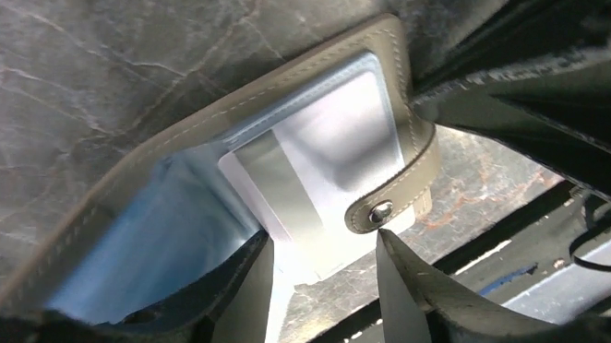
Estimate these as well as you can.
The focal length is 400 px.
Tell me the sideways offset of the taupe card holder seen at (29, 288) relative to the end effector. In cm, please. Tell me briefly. My estimate is 7.1 cm to the left.
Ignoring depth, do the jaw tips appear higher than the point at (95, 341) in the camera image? Yes.
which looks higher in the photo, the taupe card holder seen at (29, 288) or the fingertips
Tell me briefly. The fingertips are higher in the photo.
